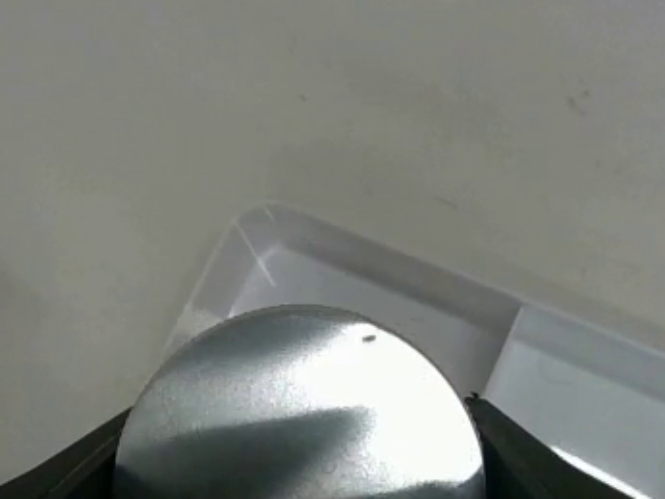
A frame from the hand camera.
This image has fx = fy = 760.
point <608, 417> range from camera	10.2 inches
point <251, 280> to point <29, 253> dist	3.8 inches
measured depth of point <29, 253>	12.4 inches
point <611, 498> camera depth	3.6 inches
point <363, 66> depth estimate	12.8 inches
